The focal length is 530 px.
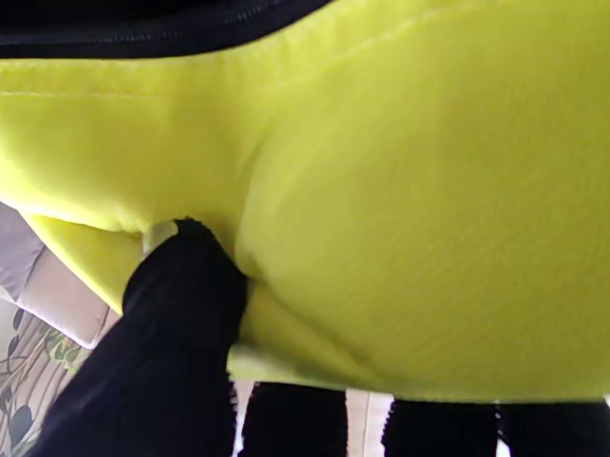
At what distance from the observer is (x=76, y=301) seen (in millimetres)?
724

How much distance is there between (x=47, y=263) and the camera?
787 mm

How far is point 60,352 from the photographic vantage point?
0.693m

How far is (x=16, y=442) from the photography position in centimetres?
66.4

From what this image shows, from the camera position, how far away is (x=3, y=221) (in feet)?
2.789

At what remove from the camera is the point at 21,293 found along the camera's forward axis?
2.567 ft
